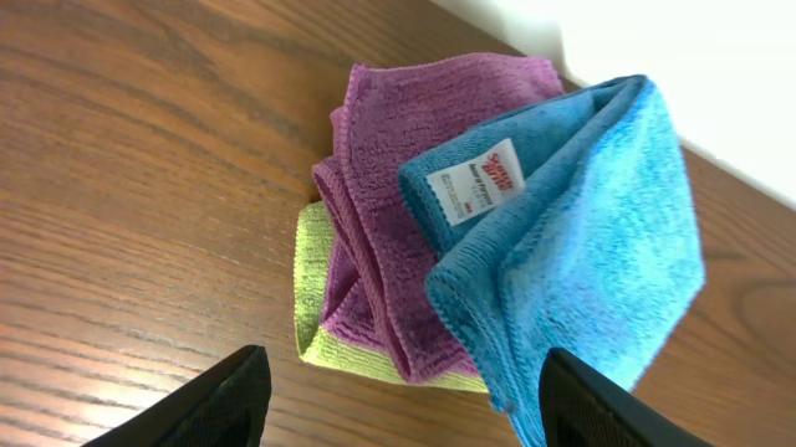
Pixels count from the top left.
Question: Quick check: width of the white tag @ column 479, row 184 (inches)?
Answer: 0.8 inches.

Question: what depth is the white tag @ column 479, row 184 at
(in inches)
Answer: 6.3 inches.

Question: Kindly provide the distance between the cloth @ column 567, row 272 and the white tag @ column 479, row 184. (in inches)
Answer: 2.0 inches.

